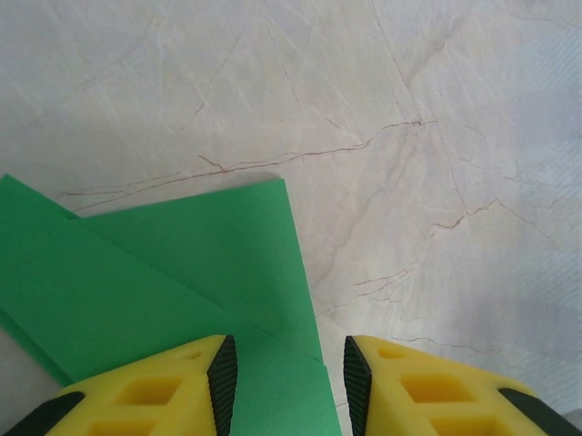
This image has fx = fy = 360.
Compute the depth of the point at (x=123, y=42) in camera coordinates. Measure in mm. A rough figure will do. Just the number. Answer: 80
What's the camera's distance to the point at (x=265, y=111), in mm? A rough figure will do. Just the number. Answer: 104
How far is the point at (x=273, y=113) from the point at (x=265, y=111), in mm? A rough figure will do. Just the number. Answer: 3
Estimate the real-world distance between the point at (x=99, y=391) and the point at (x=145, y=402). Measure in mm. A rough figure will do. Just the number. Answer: 11
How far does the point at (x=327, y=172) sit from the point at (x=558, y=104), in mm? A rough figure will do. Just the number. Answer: 247
